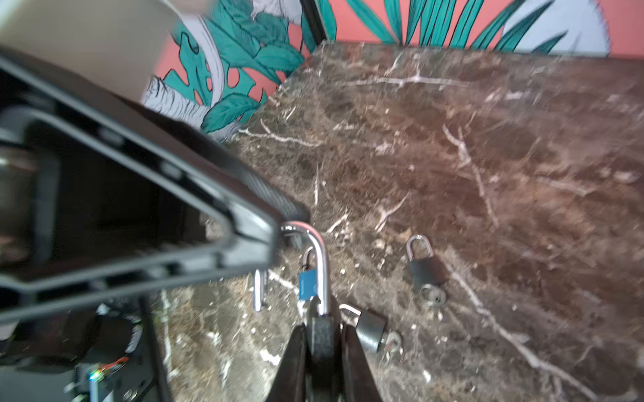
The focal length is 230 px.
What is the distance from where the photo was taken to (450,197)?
0.298m

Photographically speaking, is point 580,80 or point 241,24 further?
point 241,24

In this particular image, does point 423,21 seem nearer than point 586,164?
No

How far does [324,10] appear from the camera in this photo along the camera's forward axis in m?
0.640

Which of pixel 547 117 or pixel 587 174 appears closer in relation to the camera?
pixel 587 174

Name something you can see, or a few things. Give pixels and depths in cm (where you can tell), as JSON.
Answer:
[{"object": "open shackle", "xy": [317, 237]}, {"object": "dark padlock", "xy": [320, 343], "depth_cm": 7.3}]

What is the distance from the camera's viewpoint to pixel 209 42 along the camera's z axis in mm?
547

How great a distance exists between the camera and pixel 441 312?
0.782 ft

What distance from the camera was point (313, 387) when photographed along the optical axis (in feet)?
0.204

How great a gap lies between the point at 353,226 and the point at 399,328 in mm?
133

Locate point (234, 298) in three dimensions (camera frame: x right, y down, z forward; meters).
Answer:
(-0.134, 0.141, 0.347)

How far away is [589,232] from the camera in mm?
226

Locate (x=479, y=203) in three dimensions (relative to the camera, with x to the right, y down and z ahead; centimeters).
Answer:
(19.3, 0.3, 28.0)

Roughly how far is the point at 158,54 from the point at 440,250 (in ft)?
0.970

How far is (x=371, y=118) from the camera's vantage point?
432 mm

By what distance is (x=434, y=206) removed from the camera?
0.300m

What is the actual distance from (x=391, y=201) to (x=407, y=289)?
11.6cm

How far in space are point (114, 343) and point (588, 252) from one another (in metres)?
0.606
